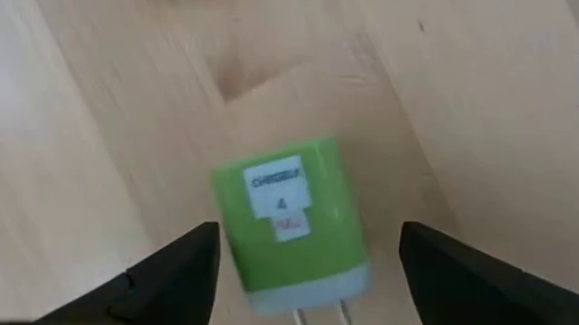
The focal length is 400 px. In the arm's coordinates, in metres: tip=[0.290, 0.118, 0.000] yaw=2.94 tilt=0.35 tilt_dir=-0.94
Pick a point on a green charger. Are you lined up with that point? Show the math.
Green charger: at (290, 225)
Spot straight below the gripper: (317, 237)
Offset right in the image ≈ -0.004 m
Offset up in the image ≈ 0.006 m
Image right, in the arm's axes = (cos(yaw), sin(yaw)) = (cos(2.94), sin(2.94)) = (-0.980, 0.200)
Image up, in the arm's axes = (-sin(yaw), cos(yaw)) = (-0.200, -0.980)
Move = offset right * image right + offset up * image up = -0.004 * (-0.980, 0.200) + 0.006 * (-0.200, -0.980) = (0.003, -0.007) m
Goal = tip + move = (0.290, 0.118) + (0.003, -0.007) = (0.293, 0.111) m
Length of the move = sqrt(0.003^2 + (-0.007)^2) = 0.008 m
Lined up (within 0.02 m)? 0.008 < 0.02, so yes
